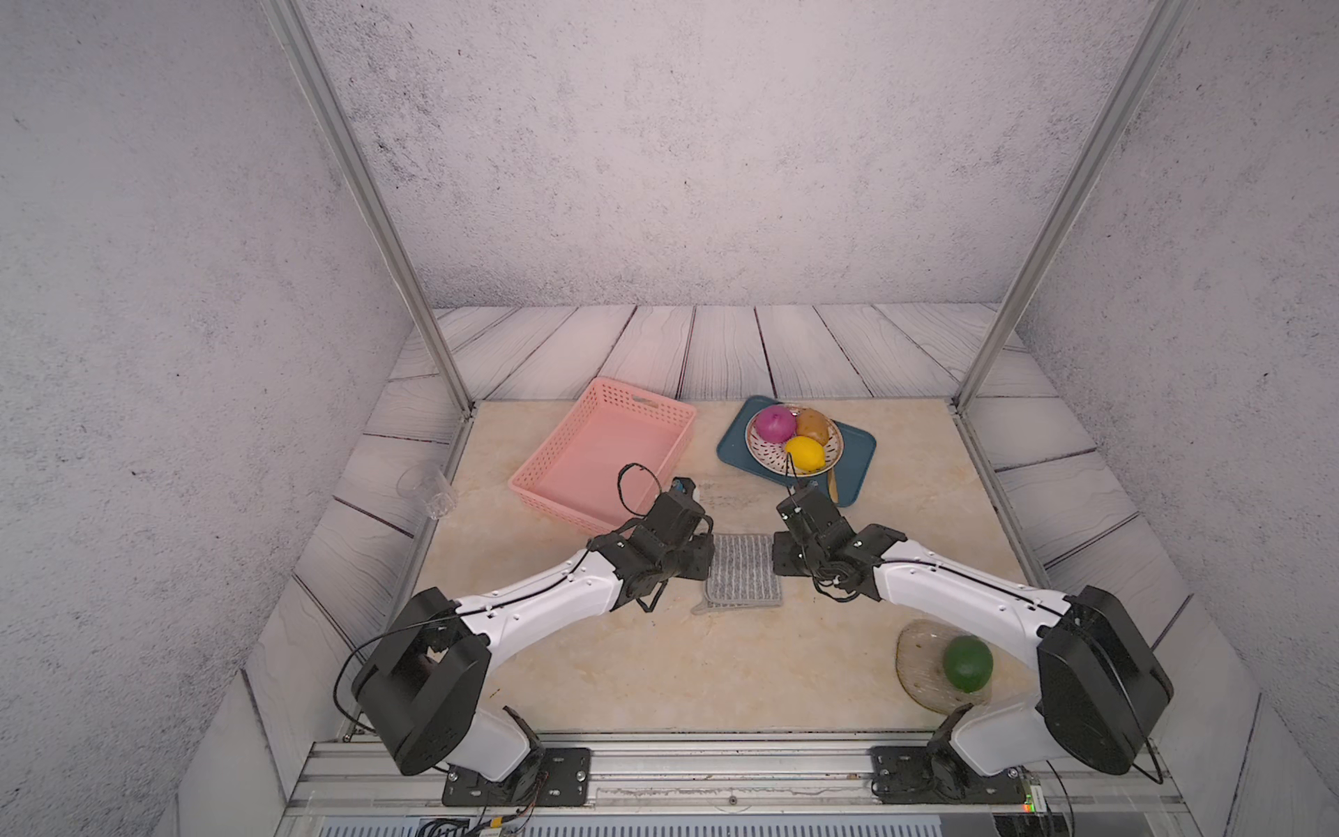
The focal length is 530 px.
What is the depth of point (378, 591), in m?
0.935
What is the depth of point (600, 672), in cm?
84.6
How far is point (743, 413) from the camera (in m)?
1.205
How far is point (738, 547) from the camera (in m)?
0.952
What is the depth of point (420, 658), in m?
0.486
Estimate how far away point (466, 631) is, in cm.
45.7
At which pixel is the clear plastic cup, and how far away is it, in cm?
(428, 485), 104.8 cm
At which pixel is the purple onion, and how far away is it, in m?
(773, 424), 1.109 m
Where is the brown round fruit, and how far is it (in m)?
(808, 421), 1.125 m
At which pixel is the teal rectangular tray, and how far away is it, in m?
(734, 448), 1.143 m
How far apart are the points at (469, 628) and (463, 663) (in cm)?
3.6
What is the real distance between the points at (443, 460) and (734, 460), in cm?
65.5
